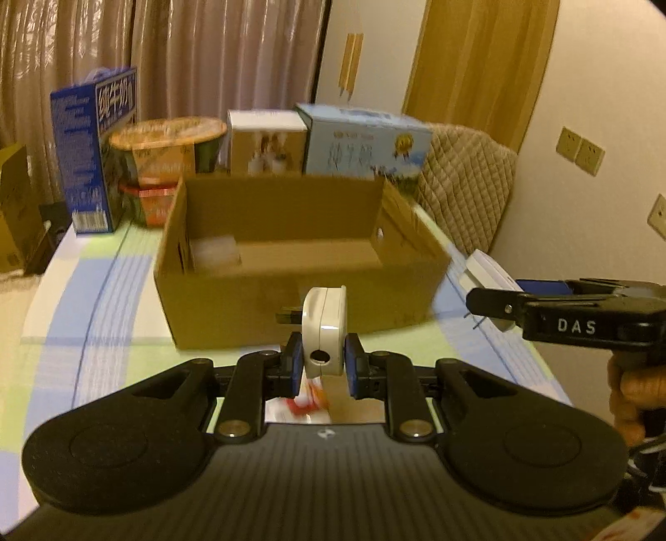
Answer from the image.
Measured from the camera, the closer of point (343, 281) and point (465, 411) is point (465, 411).
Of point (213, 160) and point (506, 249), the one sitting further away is point (506, 249).
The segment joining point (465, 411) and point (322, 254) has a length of 463 millimeters.
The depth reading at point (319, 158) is 537 millimeters.
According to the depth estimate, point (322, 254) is 524 millimeters from the camera.
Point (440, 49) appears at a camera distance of 588 millimeters.
